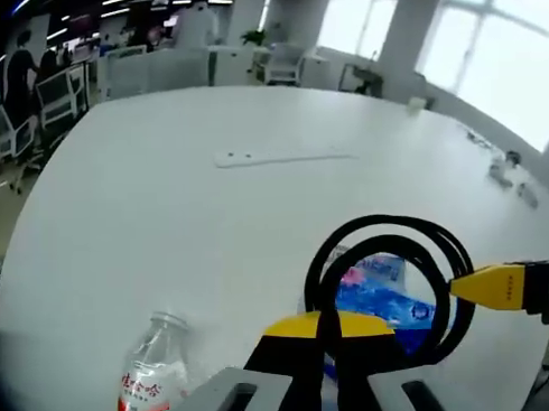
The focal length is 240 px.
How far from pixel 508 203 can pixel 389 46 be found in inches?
112.77

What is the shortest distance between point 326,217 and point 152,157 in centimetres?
34.0

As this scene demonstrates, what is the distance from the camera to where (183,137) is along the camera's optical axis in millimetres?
481

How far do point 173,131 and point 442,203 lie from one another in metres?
0.615

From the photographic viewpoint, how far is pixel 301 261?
0.271m

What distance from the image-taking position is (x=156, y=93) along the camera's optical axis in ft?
2.469

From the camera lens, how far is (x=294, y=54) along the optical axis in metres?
2.642

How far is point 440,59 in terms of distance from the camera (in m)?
1.745

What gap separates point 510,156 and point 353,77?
2.358 m

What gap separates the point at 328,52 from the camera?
3.245 m

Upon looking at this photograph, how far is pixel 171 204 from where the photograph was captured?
0.320 metres

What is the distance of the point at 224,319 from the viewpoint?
0.207 metres

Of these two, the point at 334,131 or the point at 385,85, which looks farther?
the point at 385,85

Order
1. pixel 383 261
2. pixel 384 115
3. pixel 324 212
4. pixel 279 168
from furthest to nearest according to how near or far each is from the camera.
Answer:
1. pixel 384 115
2. pixel 279 168
3. pixel 324 212
4. pixel 383 261

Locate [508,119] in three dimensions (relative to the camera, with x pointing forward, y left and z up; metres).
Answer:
(1.240, -2.043, 0.828)

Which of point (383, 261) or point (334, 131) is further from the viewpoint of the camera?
point (334, 131)

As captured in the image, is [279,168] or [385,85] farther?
[385,85]

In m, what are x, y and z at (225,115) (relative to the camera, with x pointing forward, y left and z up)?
(0.596, 0.137, 0.237)

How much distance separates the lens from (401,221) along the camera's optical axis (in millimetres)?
137

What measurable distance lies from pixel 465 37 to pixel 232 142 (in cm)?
270.1

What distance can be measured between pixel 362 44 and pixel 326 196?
3548 millimetres

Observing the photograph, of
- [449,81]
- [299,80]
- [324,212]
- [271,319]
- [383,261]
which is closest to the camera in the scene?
[271,319]

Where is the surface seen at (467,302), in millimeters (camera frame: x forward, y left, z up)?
(99, -114, -61)
